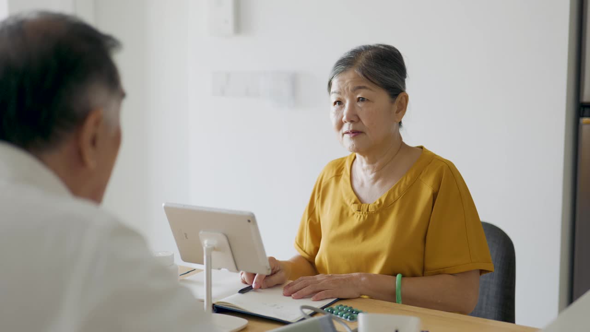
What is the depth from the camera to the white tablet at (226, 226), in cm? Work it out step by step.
Edges: (163, 204), (269, 271)
Actual size across the view ≈ 30.9 cm
Size in pixels = √((269 - 163)² + (271 - 204)²) = 125 px
Focal length ≈ 580 px
Depth = focal length · actual size / size in pixels = 580 · 30.9 / 125 = 143.4 cm
